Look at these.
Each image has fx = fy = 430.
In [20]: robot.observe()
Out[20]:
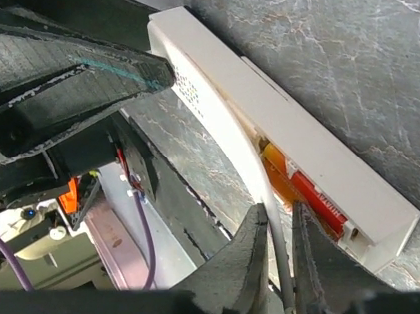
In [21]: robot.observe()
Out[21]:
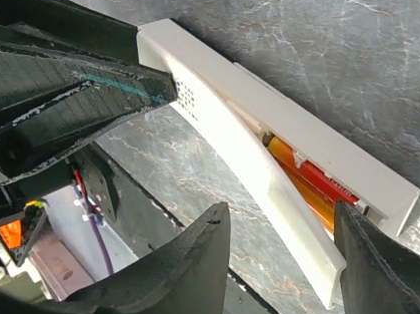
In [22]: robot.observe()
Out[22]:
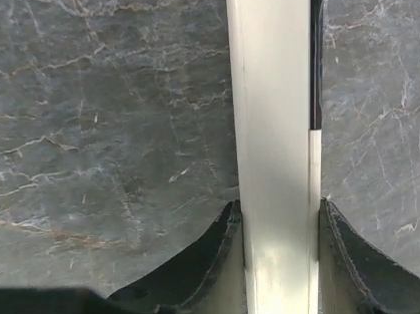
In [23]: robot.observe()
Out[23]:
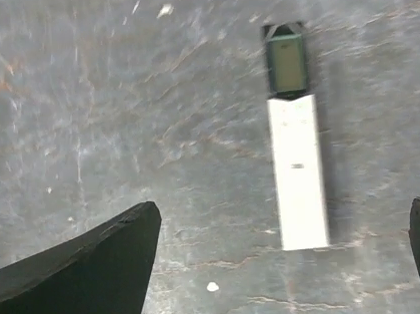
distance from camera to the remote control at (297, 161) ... 27.6 cm
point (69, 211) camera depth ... 33.0 cm
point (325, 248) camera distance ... 29.0 cm
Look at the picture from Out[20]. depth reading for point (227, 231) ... 32.1 cm
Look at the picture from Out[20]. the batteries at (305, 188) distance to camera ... 14.0 cm
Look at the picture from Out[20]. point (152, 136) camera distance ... 39.7 cm
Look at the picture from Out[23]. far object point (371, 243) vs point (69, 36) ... point (69, 36)
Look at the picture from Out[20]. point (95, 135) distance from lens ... 48.0 cm
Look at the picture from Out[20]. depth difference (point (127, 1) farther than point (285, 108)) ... 6.8 cm
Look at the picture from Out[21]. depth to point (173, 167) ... 31.1 cm
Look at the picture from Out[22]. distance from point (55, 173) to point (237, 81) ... 6.1 cm
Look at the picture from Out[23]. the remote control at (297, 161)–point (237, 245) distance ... 7.5 cm
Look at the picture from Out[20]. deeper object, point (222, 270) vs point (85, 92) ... point (85, 92)
